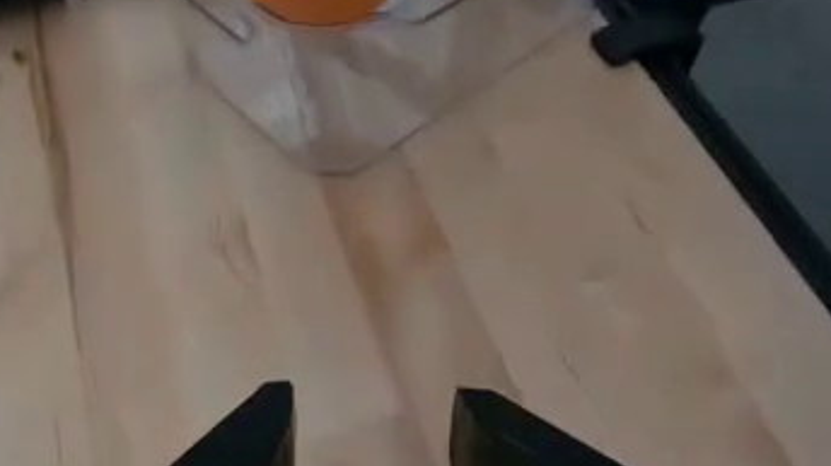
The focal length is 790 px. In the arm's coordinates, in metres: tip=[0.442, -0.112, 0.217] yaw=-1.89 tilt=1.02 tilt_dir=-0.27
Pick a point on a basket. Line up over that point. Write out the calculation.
Basket: pixel (380, 78)
Spot straight below the gripper: below the picture
Offset right in the picture: about 0.012 m
Offset up in the picture: about 0.326 m
Picture right, in the arm's axes = (cos(yaw), sin(yaw)) = (cos(-1.89), sin(-1.89)) = (-0.314, -0.949)
Picture up, in the arm's axes = (-sin(yaw), cos(yaw)) = (0.949, -0.314)
Move = offset right * picture right + offset up * picture up = 0.012 * (-0.314, -0.949) + 0.326 * (0.949, -0.314) = (0.306, -0.114) m
New position = tip + move = (0.442, -0.112) + (0.306, -0.114) = (0.748, -0.226) m
Distance to move = sqrt(0.306^2 + (-0.114)^2) = 0.327 m
Lined up before the move (within 0.02 m)? 0.327 >= 0.02, so no
